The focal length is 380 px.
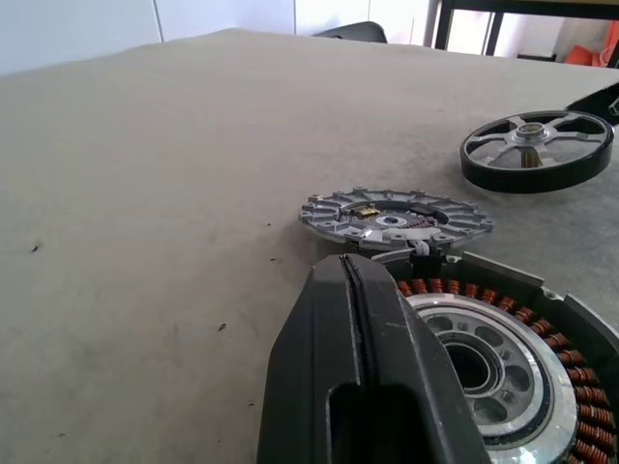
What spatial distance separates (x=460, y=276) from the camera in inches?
5.36

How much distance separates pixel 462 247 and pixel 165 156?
20.7cm

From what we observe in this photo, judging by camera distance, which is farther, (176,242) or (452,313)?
(176,242)

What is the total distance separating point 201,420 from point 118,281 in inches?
3.18

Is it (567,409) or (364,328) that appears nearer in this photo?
(364,328)

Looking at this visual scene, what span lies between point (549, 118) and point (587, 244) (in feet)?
0.329

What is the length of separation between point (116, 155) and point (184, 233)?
4.88 inches

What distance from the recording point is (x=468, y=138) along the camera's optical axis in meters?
0.247

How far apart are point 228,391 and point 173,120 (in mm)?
274

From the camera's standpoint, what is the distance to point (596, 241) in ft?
0.601

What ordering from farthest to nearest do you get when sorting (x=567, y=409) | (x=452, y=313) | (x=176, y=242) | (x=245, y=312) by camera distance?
(x=176, y=242) → (x=245, y=312) → (x=452, y=313) → (x=567, y=409)

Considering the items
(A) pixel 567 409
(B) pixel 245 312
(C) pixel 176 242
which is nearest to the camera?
(A) pixel 567 409

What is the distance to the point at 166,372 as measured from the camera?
0.412ft

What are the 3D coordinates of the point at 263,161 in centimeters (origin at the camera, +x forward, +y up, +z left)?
(25.9, 4.9, 2.9)

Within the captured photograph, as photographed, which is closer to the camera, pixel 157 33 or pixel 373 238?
pixel 373 238

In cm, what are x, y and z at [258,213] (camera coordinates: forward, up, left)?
(20.7, 1.1, 2.6)

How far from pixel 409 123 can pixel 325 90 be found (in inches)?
4.78

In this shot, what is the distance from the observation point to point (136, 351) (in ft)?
0.436

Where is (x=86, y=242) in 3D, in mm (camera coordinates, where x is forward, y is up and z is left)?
(188, -5, 110)

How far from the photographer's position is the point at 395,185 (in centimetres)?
23.0

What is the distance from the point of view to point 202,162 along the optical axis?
26.0 cm

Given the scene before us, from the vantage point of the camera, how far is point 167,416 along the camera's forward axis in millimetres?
113

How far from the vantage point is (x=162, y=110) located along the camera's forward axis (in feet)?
1.155
